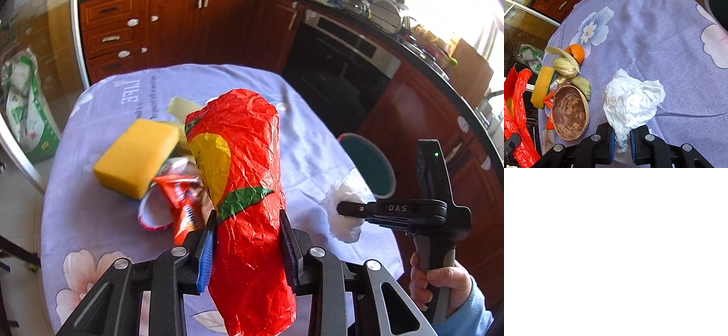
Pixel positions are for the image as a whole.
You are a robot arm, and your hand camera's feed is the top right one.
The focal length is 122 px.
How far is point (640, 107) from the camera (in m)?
0.092
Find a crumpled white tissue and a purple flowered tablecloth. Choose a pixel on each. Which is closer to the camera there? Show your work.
Crumpled white tissue: pixel (632, 101), depth ≈ 9.2 cm
Purple flowered tablecloth: pixel (663, 36), depth ≈ 15.8 cm
Comparison: 9.2 < 15.8
Answer: crumpled white tissue
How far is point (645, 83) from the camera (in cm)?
10.2
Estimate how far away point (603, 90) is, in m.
0.201
